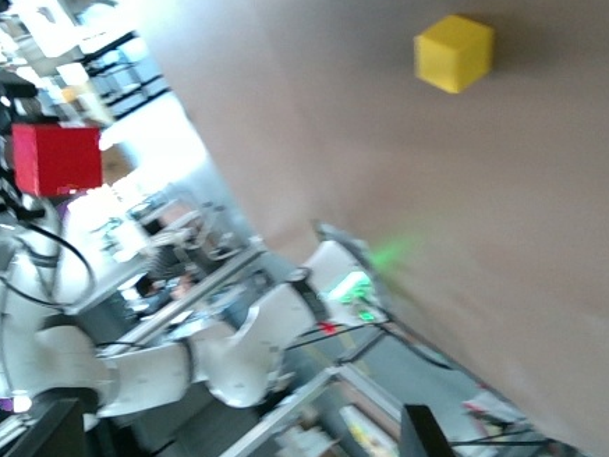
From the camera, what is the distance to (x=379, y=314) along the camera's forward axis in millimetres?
1247

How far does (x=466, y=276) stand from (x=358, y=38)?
0.392 metres

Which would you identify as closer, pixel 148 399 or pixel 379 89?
pixel 379 89

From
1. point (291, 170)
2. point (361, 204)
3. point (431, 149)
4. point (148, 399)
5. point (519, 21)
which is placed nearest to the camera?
point (519, 21)

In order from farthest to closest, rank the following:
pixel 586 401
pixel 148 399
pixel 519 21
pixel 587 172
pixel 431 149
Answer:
1. pixel 148 399
2. pixel 586 401
3. pixel 431 149
4. pixel 587 172
5. pixel 519 21

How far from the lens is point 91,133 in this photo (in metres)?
0.299

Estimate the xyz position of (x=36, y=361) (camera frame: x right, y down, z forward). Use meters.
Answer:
(-0.359, 0.179, 0.708)

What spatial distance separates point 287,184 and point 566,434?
73.4cm

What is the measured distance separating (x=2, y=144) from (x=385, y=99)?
488 millimetres

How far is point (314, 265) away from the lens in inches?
46.35

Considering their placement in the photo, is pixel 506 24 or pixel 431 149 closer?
pixel 506 24

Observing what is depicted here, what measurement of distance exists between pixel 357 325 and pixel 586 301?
645mm

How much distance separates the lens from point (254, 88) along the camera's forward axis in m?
1.080

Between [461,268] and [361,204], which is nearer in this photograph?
[461,268]

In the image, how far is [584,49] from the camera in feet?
1.476

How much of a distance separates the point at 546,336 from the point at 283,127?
60.7cm

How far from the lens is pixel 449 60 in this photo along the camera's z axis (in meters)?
0.504

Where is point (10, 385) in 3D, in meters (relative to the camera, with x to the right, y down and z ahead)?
(-0.387, 0.206, 0.693)

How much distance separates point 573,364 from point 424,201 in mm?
297

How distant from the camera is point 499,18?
0.499 metres

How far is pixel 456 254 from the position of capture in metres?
0.819

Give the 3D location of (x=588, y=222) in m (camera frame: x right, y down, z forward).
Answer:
(0.291, -0.007, 0.561)

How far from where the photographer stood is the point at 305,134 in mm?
1005
